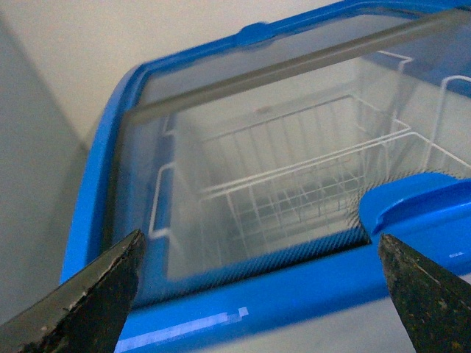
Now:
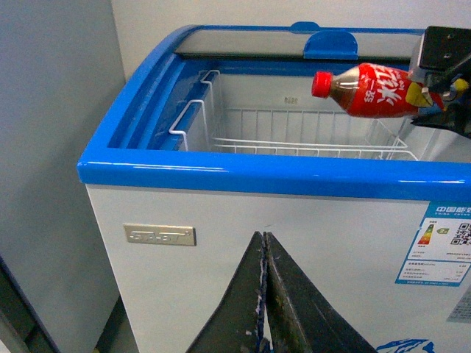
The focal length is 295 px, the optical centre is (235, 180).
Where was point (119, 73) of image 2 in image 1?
[72, 141]
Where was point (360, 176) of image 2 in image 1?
hidden
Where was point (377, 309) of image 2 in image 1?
out of view
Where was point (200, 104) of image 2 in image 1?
[172, 169]
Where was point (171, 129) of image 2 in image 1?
[151, 230]
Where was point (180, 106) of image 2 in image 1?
[151, 182]
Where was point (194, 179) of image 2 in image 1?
[208, 339]
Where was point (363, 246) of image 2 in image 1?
hidden
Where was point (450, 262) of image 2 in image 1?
out of view
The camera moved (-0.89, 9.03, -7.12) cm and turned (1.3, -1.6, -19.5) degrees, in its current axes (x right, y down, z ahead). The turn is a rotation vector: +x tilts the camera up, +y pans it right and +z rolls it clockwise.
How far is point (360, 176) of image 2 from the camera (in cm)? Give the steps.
Same point in image 1: hidden, so can't triangulate
Depth by eye ≈ 23.5 cm
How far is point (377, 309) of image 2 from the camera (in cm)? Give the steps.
Same point in image 1: out of view, so can't triangulate
Depth by eye ≈ 32.0 cm
